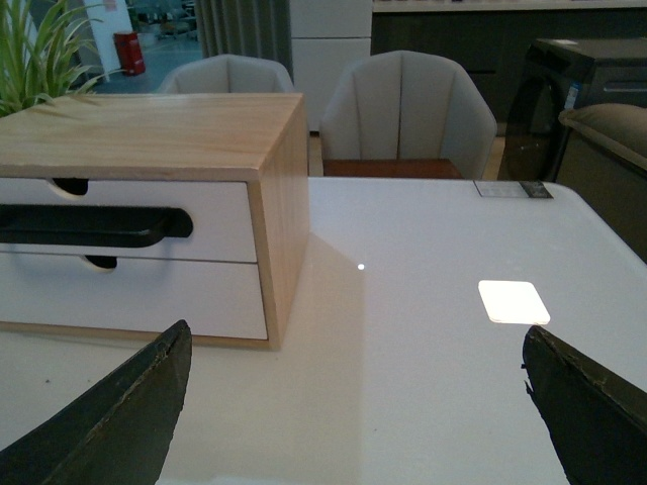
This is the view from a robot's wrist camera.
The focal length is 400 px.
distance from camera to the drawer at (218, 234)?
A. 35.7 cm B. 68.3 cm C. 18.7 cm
A
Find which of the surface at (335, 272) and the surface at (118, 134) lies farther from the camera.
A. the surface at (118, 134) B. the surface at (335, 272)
B
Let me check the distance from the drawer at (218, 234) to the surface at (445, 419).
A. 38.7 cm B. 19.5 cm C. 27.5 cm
C
